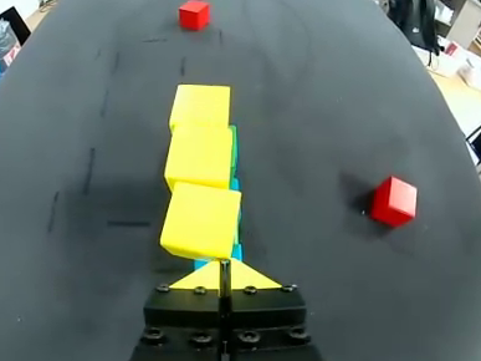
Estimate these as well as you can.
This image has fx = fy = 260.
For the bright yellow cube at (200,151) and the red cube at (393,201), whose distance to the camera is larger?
Given the bright yellow cube at (200,151) and the red cube at (393,201), the farther one from the lens is the red cube.
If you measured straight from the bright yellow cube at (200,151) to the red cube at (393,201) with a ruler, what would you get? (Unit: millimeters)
A string stretched from the bright yellow cube at (200,151) to the red cube at (393,201) would measure 162 mm.
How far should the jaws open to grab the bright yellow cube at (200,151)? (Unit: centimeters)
The bright yellow cube at (200,151) is approximately 3.0 cm in width.
